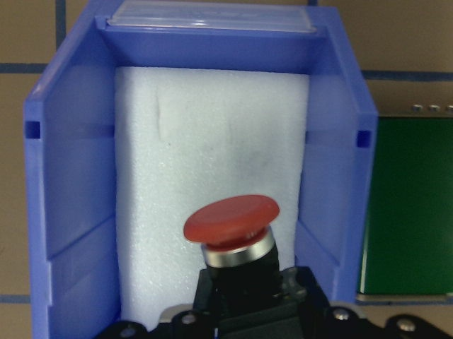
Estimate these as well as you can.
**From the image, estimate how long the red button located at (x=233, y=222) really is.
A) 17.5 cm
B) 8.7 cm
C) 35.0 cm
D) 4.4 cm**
D

